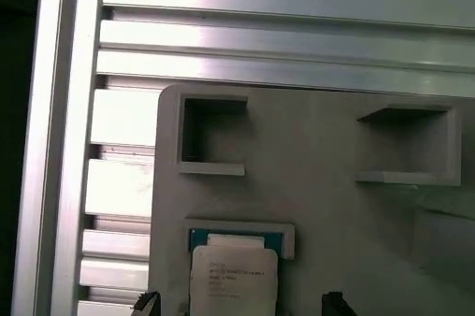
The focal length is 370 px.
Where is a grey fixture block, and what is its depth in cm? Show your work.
Position in the image: (411, 139)
Opposite edges: (362, 141), (460, 146)
Apparent size = sqrt((460 - 362)^2 + (146 - 141)^2) = 98 px
True size ≈ 4.8 cm
Depth = focal length * true size / apparent size = 370 * 4.8 / 98 = 18.1 cm
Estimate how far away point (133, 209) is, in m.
0.207
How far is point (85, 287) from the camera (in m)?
0.208
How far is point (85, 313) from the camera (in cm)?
20.6
